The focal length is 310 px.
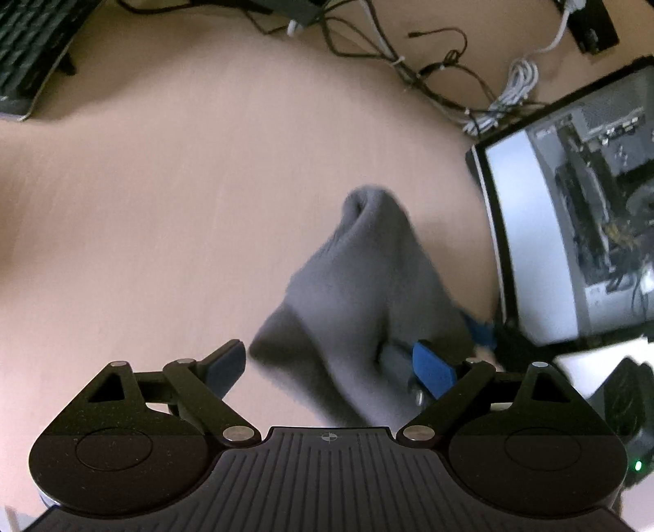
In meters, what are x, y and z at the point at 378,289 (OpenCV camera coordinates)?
(0.024, 0.008, 0.147)

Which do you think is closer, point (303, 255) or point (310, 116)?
point (303, 255)

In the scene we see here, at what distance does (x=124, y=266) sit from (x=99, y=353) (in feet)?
0.17

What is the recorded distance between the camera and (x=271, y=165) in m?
0.23

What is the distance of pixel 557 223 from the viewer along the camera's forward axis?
31.0 cm

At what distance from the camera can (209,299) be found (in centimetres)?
17.6

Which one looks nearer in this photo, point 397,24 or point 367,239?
point 367,239

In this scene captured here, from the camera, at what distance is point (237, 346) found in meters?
0.12

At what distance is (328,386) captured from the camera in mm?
141

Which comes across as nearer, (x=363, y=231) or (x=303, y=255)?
(x=363, y=231)

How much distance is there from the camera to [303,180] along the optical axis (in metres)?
0.24

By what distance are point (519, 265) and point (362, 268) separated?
0.31 m

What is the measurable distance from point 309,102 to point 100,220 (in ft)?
0.71

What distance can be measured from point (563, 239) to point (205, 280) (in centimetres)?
39.3

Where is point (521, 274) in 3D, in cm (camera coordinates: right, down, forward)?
(25.5, 0.3, 34.5)

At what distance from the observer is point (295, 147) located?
9.57 inches

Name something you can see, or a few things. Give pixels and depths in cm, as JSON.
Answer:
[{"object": "hanging sock", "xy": [368, 278], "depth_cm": 14.7}]

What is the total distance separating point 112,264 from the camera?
0.476ft
